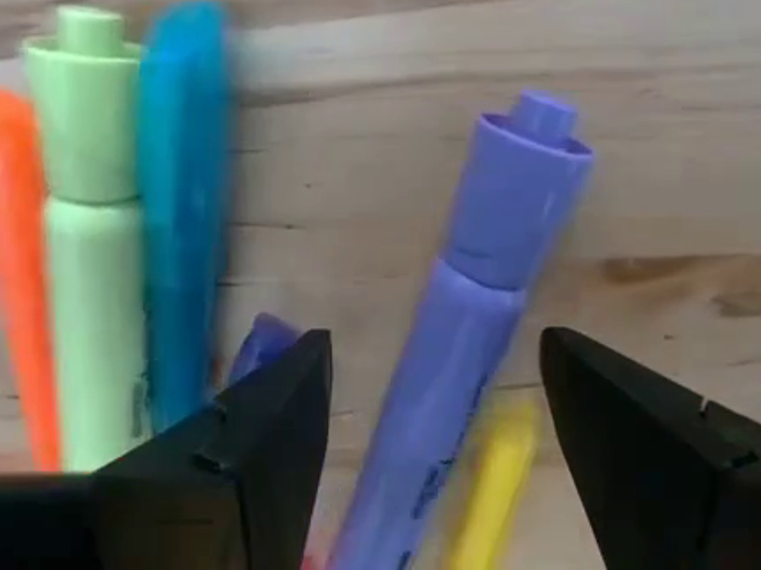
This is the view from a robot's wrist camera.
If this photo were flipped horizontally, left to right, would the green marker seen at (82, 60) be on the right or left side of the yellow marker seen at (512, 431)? right
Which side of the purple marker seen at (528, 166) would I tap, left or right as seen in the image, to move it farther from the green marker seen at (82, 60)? left
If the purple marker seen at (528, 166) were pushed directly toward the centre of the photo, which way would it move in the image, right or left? left
